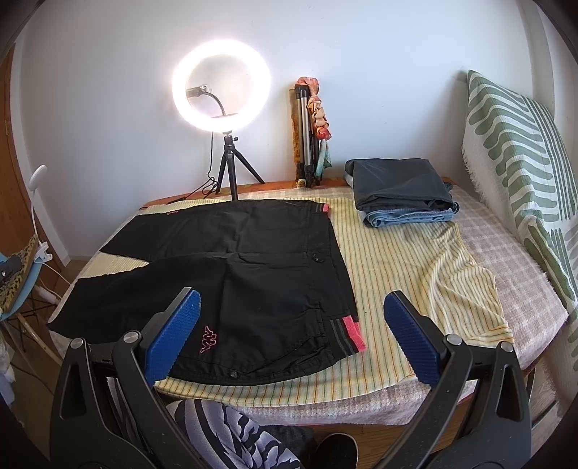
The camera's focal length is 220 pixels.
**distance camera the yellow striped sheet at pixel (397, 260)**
0.359 metres

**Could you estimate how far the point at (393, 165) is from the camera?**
0.542 metres

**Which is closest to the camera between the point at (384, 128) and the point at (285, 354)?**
The point at (285, 354)

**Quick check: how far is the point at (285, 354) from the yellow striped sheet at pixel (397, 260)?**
0.247 metres

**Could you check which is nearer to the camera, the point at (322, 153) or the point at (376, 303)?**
The point at (376, 303)

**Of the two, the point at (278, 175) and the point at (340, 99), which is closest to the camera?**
The point at (340, 99)

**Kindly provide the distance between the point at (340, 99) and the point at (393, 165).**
0.254 metres

